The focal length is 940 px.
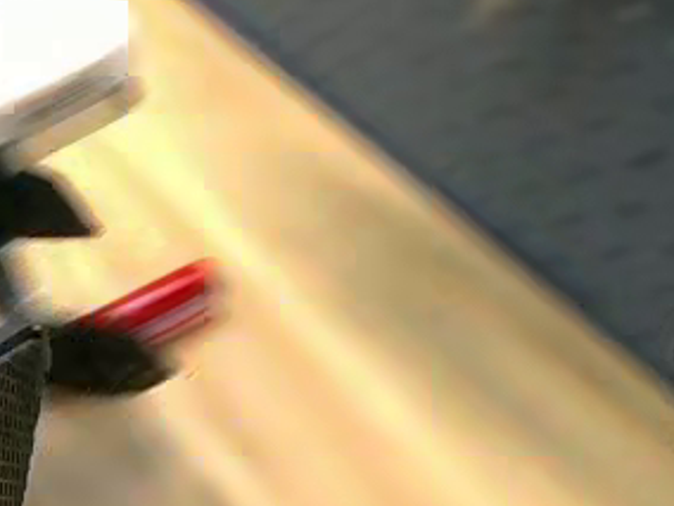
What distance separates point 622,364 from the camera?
37.7 centimetres

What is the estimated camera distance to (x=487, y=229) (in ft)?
1.37

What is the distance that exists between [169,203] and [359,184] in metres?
0.09

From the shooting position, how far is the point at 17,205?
281 mm

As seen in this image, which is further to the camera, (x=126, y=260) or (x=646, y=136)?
(x=126, y=260)

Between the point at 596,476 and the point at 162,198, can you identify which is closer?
the point at 596,476

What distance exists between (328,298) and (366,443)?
7.5cm

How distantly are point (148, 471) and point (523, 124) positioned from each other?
19.4 centimetres

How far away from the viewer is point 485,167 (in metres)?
0.40

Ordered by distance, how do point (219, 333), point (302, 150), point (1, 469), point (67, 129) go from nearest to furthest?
point (1, 469) < point (67, 129) < point (219, 333) < point (302, 150)

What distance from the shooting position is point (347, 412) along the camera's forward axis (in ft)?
1.18

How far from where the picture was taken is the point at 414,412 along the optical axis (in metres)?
0.36

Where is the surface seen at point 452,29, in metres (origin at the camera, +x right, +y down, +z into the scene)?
(0.046, -0.089, 0.380)

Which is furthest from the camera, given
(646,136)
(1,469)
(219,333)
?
(219,333)

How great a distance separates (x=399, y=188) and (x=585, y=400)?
5.50 inches

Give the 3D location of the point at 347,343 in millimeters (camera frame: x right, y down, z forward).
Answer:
(4, 37, 384)

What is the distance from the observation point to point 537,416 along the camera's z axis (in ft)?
1.18

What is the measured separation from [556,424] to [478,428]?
30mm

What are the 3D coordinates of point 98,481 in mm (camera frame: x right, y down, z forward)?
(-86, 82, 332)

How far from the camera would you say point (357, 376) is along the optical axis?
0.37 meters

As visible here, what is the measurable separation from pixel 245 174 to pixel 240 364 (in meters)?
0.12

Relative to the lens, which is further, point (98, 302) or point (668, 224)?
point (98, 302)

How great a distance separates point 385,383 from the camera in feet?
1.21
